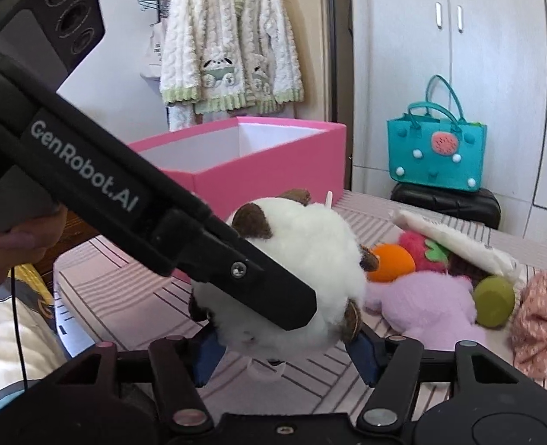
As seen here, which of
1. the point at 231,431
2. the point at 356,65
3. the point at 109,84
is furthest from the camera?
the point at 109,84

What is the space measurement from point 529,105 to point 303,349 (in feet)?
3.505

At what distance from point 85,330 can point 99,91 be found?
1392 mm

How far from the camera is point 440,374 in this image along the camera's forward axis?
0.276ft

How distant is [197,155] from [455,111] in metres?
0.842

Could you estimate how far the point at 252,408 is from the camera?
0.558 ft

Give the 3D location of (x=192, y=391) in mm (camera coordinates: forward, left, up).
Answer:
(70, 20, -41)

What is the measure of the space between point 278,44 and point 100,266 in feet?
3.539

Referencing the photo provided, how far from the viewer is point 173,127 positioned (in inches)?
41.37

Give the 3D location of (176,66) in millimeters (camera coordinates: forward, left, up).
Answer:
(912, 310, 502)

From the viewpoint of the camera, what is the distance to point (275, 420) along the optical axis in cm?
5.9

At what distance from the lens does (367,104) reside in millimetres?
1050

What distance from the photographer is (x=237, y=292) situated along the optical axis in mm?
99

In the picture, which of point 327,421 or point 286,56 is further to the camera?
point 286,56

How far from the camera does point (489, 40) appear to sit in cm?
71.6

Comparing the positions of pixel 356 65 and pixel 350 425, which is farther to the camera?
pixel 356 65

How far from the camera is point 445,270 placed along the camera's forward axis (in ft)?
0.843

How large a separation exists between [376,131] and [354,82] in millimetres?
203

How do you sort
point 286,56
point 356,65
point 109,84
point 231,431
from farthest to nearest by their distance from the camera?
point 109,84, point 286,56, point 356,65, point 231,431

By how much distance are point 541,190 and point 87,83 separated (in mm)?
1828

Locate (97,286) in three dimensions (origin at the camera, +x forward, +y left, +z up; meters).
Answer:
(0.288, 0.179, -0.061)

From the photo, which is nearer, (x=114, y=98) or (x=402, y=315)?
(x=402, y=315)

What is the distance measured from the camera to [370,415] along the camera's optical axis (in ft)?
0.194
